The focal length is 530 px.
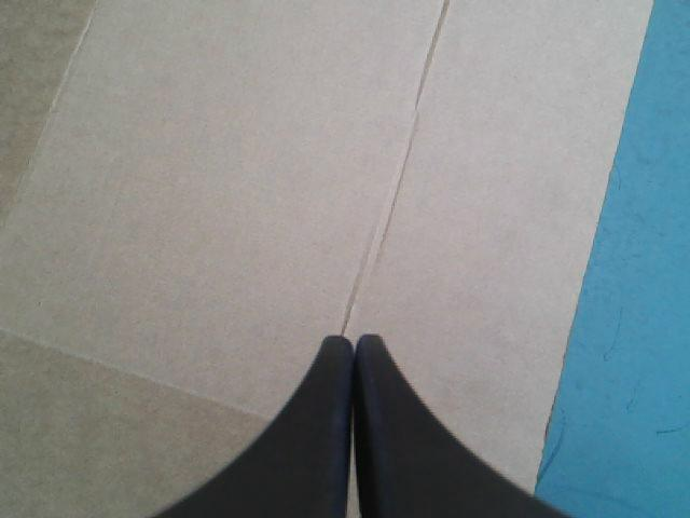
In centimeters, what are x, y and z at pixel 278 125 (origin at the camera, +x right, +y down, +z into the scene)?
(-3.5, -5.7, 28.2)

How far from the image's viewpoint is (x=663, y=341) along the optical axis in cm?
25.1

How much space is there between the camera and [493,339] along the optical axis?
0.836 ft

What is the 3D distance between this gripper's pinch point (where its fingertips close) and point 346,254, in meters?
0.146

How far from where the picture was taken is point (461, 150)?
0.273 m

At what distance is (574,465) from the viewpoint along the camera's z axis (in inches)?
9.59

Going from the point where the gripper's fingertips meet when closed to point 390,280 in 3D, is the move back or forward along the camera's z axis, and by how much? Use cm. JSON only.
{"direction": "forward", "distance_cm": 14.1}

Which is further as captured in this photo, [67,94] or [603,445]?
[67,94]

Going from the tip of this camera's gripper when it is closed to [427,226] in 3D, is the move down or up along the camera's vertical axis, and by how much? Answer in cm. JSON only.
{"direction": "up", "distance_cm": 3.6}

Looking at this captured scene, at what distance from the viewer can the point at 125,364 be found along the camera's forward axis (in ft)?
0.866

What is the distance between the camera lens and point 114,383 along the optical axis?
0.861ft

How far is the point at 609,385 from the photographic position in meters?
0.249

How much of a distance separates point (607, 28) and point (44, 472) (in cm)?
35.7

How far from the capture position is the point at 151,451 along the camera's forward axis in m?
0.256

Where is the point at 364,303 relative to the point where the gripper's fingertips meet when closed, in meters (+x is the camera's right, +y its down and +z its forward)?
(0.009, 0.002, 0.140)

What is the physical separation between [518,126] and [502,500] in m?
0.238

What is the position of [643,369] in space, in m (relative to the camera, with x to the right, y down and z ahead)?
(0.139, 0.063, 0.249)

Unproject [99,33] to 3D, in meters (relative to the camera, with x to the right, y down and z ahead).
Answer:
(-0.135, -0.111, 0.298)

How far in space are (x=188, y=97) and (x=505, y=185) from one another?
0.173 metres

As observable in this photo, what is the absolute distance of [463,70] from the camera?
0.922 ft

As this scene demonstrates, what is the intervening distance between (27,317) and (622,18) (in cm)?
34.1

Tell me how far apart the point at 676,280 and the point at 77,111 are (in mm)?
316

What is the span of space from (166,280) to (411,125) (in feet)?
0.486

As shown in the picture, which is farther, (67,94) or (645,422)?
(67,94)
